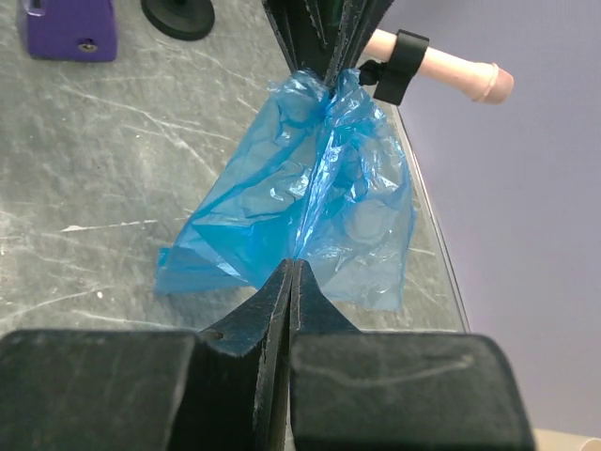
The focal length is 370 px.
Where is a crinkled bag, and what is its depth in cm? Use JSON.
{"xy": [314, 187], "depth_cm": 17.3}
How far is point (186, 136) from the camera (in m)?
0.550
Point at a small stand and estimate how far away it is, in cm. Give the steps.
Location: (184, 19)
Opposite edges: (149, 20), (214, 20)
Size in pixels = 214 - 149 = 65 px
True size ≈ 10.3 cm
Depth = focal length × true size / size in pixels = 370 × 10.3 / 65 = 58.6 cm
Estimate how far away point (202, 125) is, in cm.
56.6
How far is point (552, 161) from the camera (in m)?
0.559
